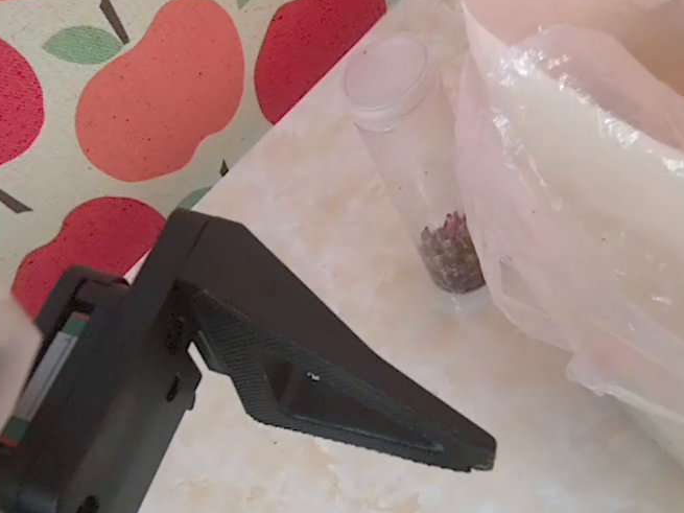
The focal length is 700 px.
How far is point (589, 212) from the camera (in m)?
0.219
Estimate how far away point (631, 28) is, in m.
0.275
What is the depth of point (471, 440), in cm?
16.2
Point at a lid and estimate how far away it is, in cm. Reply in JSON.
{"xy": [387, 74], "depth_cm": 39.0}
